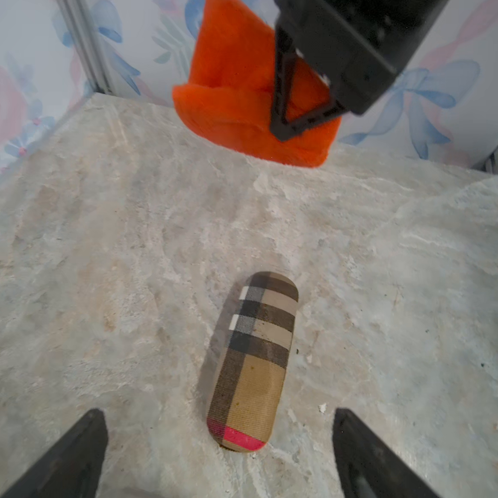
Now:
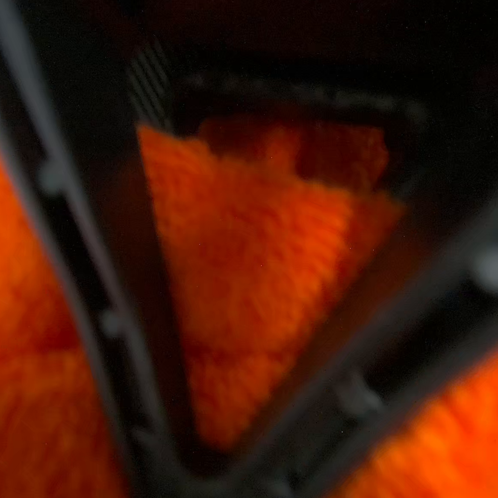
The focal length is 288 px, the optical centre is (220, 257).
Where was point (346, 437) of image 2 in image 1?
moved
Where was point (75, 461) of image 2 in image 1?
moved
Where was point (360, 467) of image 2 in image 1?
moved
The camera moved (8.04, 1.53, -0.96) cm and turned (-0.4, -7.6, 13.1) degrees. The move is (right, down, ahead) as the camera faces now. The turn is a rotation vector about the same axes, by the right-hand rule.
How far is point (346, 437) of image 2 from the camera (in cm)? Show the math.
Match in image 1: it moved, so can't triangulate
Depth by eye ≈ 6.9 cm
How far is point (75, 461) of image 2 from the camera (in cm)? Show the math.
Match in image 1: it moved, so can't triangulate
Depth by eye ≈ 7.1 cm
